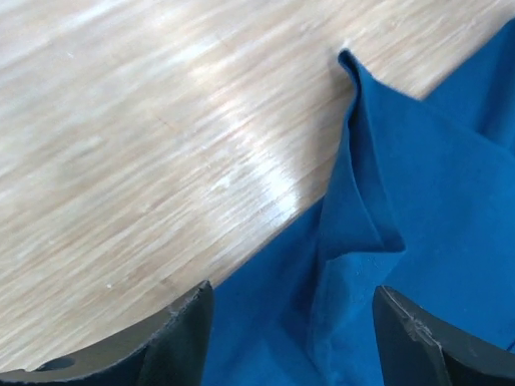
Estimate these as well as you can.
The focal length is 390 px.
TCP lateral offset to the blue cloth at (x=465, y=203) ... right: 9.6 cm
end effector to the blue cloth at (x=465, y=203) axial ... 7.9 cm
